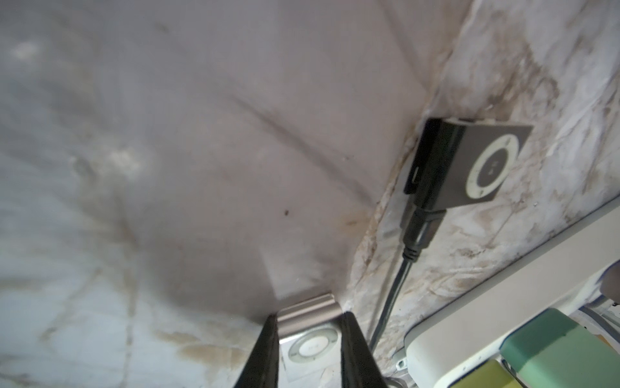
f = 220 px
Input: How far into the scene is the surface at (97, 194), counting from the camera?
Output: ~0.052 meters
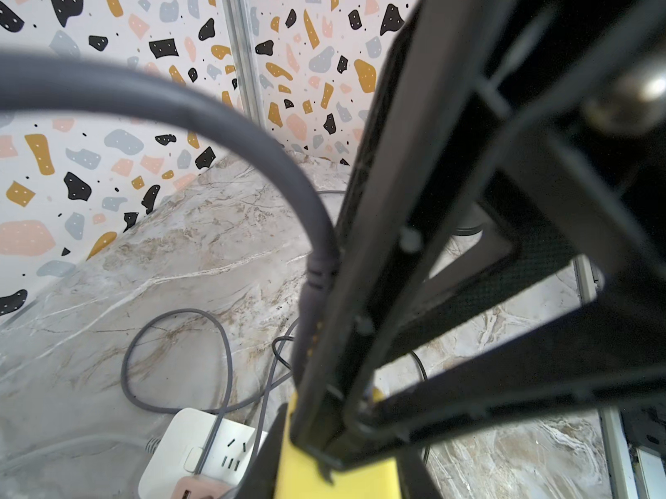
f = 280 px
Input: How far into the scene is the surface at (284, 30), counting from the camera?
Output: ~0.581 meters
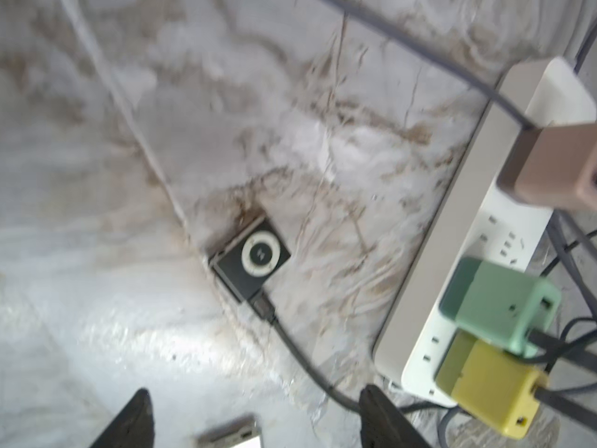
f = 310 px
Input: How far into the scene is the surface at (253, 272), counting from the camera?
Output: ~0.174 meters
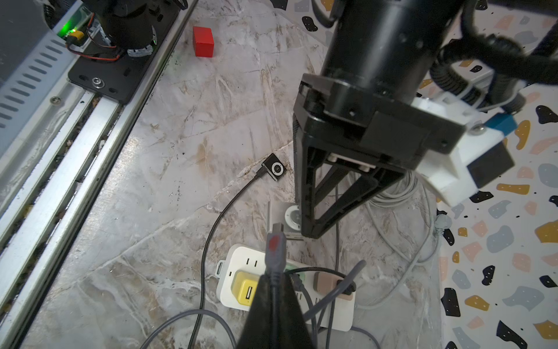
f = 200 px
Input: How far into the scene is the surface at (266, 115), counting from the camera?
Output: ~0.377 meters
